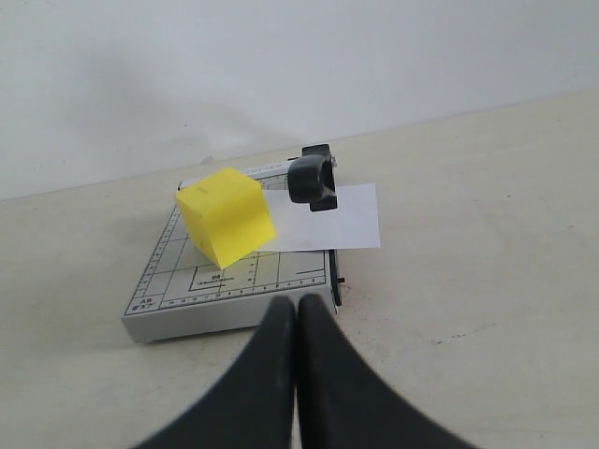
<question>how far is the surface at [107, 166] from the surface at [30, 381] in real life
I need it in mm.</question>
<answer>397</answer>
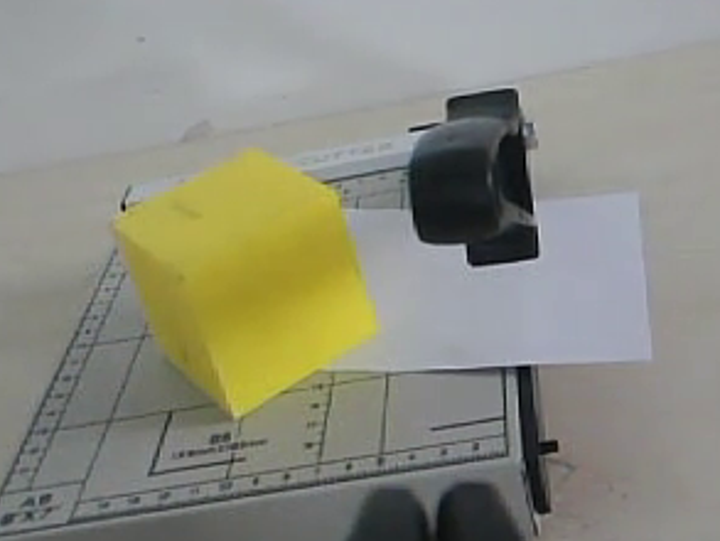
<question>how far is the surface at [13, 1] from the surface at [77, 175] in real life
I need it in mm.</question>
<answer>104</answer>
